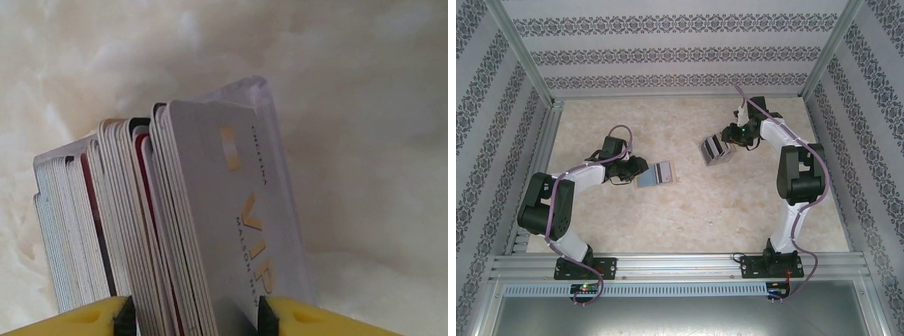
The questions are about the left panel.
The 3D distance between the cards seen at (205, 210) and the point at (377, 44) comes to 3.3 inches.
The depth at the cards seen at (205, 210) is 4.0 inches.
The camera sees the point at (217, 320) at a depth of 3.8 inches.
How much farther the point at (102, 89) is than the point at (401, 292) from the camera: 1.7 inches.
A string stretched from the point at (264, 8) to the point at (132, 249) would measure 4.0 inches.
From the camera's viewpoint, the closer of the point at (132, 249) and the point at (264, 8) is the point at (132, 249).
The estimated depth of the point at (377, 44) from the camera is 5.5 inches.
The distance from the camera to the point at (224, 300) comes out to 4.0 inches.
